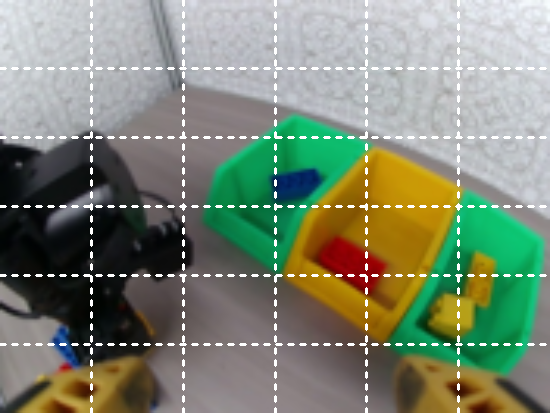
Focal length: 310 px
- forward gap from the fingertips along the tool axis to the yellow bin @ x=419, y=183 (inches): 9.8
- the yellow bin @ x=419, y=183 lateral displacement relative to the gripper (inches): 6.4 to the right
